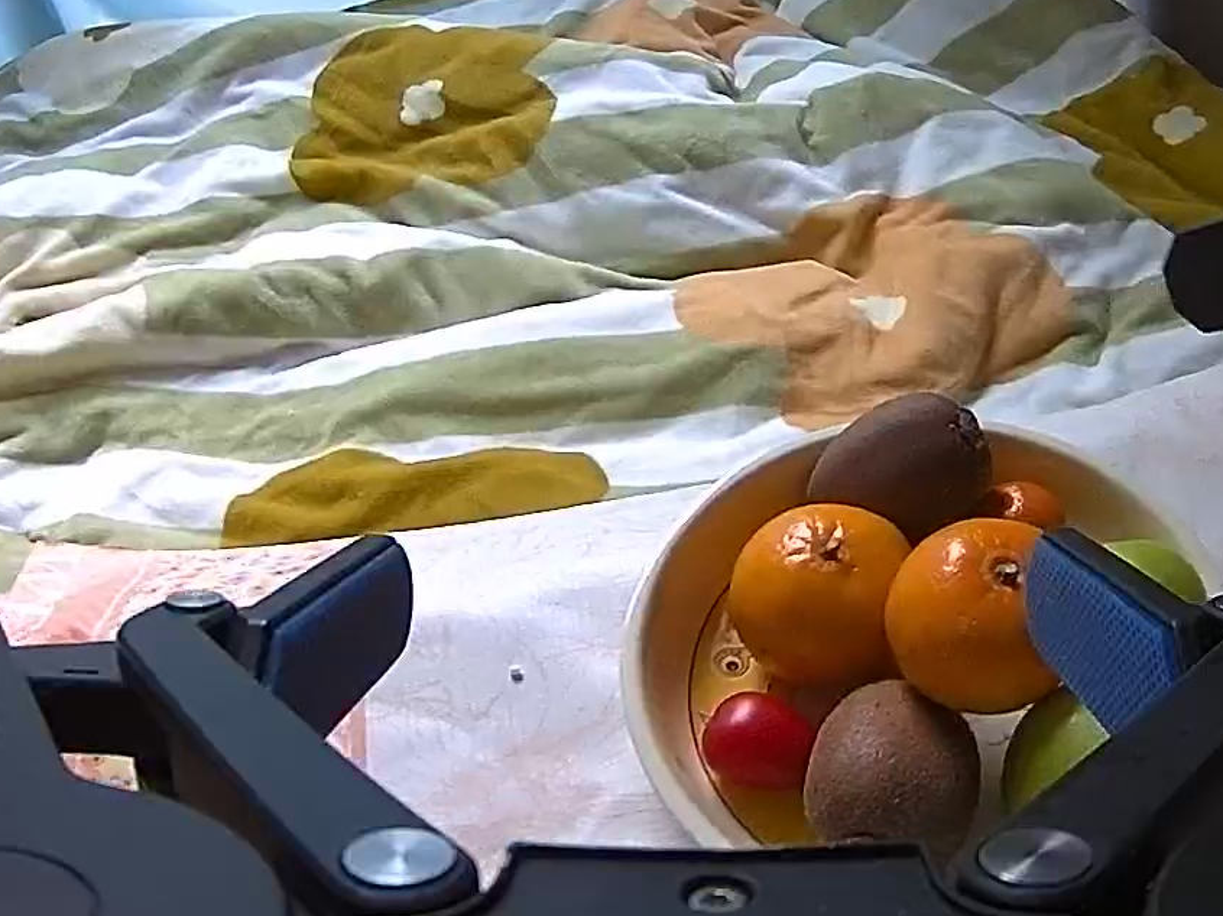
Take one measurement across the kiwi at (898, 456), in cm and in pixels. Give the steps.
Physical size ~ 5.5 cm
Edges: (839, 433), (984, 490)
Size in pixels = sqrt((984 - 839)**2 + (490 - 433)**2) = 156 px
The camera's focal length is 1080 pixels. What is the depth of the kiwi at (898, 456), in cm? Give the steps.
Depth = focal length * physical size / size in pixels = 1080 * 5.5 / 156 = 38.1 cm
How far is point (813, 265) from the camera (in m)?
0.831
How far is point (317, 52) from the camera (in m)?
1.056
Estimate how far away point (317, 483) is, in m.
0.684
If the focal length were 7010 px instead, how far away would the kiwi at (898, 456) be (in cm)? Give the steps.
Depth = focal length * physical size / size in pixels = 7010 * 5.5 / 156 = 247.1 cm
